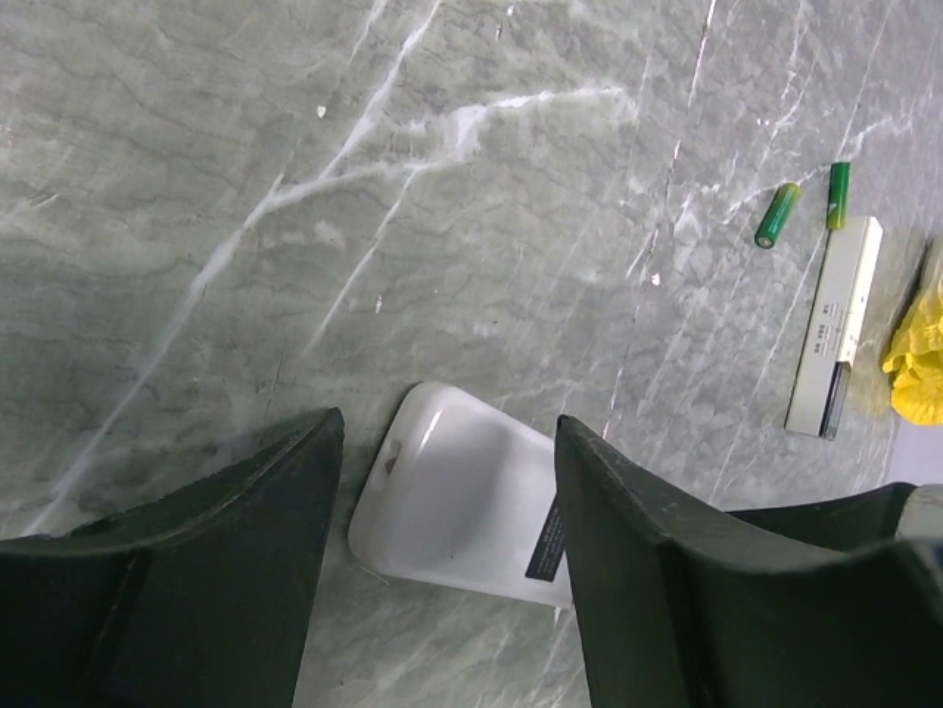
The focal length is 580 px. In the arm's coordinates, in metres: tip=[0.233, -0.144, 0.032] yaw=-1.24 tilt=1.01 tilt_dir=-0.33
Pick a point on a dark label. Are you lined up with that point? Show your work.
Dark label: pixel (548, 553)
Going straight down, the gripper lands at: (432, 422)
Offset right in the picture ~ 0.049 m
Offset up in the picture ~ -0.054 m
Picture right, in the arm's axes = (cos(yaw), sin(yaw)) = (cos(-1.24), sin(-1.24)) = (0.325, -0.946)
Picture up, in the arm's axes = (-sin(yaw), cos(yaw)) = (0.946, 0.325)
Move = offset right * picture right + offset up * picture up = 0.049 * (0.325, -0.946) + (-0.054) * (0.946, 0.325) = (-0.035, -0.064) m
Goal = tip + move = (0.233, -0.144) + (-0.035, -0.064) = (0.198, -0.208) m
Length of the move = sqrt((-0.035)**2 + (-0.064)**2) = 0.073 m
Lined up (within 0.02 m)? 0.073 >= 0.02, so no
